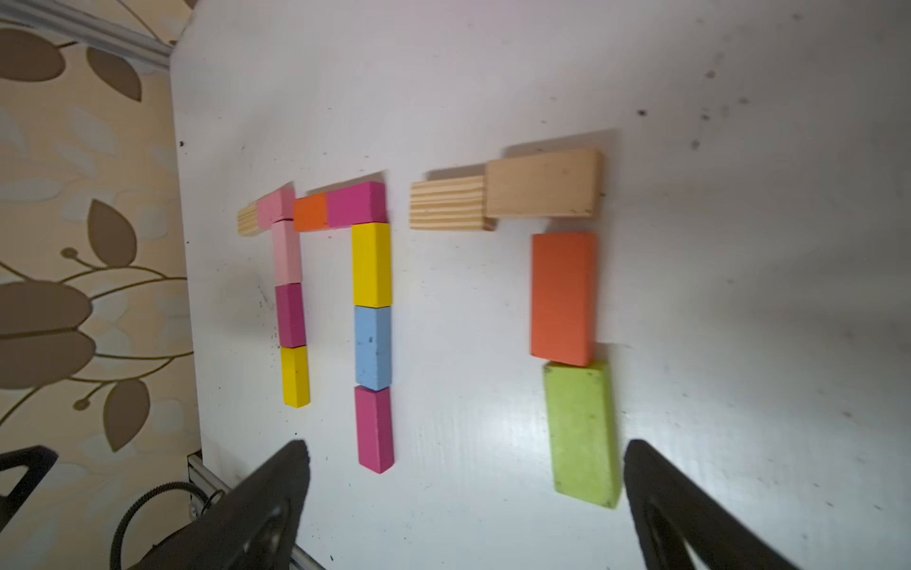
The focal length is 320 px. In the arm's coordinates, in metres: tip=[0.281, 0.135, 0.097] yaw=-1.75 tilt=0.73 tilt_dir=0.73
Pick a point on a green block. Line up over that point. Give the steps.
Green block: pixel (582, 428)
Where the gripper would land: (557, 382)
Gap right in the image ≈ 0.012 m
Gap up in the image ≈ -0.019 m
Image right, in the arm's axes = (cos(yaw), sin(yaw)) = (cos(-1.75), sin(-1.75)) = (-0.178, -0.984)
Image up, in the arm's axes = (-sin(yaw), cos(yaw)) = (0.984, -0.178)
Move = gap right × image right + gap up × image up = 0.012 × (-0.178, -0.984) + (-0.019) × (0.984, -0.178) = (-0.021, -0.008) m
Target = tip + move = (0.281, 0.135) + (-0.021, -0.008) = (0.260, 0.127) m
Length of the move = √((-0.021)² + (-0.008)²) = 0.022 m
Lined up to begin with (within 0.02 m)? 0.022 ≥ 0.02, so no
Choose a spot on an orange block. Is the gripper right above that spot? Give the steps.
Orange block: pixel (561, 295)
Where the gripper would land: (557, 382)
Gap right in the image ≈ 0.001 m
Gap up in the image ≈ 0.041 m
Image right, in the arm's axes = (cos(yaw), sin(yaw)) = (cos(-1.75), sin(-1.75)) = (-0.178, -0.984)
Image up, in the arm's axes = (-sin(yaw), cos(yaw)) = (0.984, -0.178)
Move = gap right × image right + gap up × image up = 0.001 × (-0.178, -0.984) + 0.041 × (0.984, -0.178) = (0.040, -0.008) m
Target = tip + move = (0.281, 0.135) + (0.040, -0.008) = (0.321, 0.127) m
Length of the move = √(0.040² + (-0.008)²) = 0.041 m
Lined up (within 0.02 m)? 0.041 ≥ 0.02, so no
